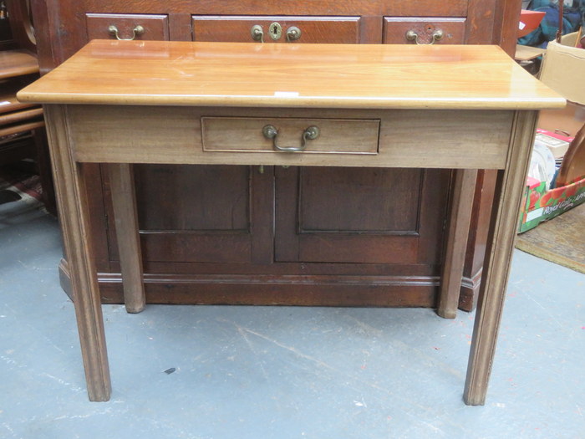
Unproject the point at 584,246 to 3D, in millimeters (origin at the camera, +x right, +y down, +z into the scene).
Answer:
(1188, 109, 2426)

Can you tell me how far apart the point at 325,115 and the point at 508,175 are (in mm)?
432

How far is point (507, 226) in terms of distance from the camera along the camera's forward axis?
4.54 ft

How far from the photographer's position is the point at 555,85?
9.80 feet

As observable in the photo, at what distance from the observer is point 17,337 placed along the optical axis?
1818 millimetres

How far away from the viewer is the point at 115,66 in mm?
1368

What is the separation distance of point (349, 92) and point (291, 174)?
66 cm

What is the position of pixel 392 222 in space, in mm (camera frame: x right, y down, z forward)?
(319, 11, 1904)

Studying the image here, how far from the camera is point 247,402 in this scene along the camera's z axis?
62.0 inches

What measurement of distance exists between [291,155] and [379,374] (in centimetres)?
75

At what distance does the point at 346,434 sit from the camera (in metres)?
1.47

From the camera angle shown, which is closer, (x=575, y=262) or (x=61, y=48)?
(x=61, y=48)

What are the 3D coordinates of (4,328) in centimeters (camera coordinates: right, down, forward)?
(-90, 34, 186)

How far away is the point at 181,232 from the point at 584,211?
6.21ft

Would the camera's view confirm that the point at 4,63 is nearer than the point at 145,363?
No

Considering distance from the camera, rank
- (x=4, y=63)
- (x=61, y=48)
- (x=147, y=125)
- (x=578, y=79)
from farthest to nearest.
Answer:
1. (x=578, y=79)
2. (x=4, y=63)
3. (x=61, y=48)
4. (x=147, y=125)

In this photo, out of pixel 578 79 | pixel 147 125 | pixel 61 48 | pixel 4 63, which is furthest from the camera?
pixel 578 79

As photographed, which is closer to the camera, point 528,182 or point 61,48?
point 61,48

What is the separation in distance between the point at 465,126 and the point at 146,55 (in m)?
0.78

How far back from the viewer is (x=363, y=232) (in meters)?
1.92

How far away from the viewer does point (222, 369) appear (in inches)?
66.7

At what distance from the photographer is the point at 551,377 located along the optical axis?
1.68 meters

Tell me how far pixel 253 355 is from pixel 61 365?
55cm
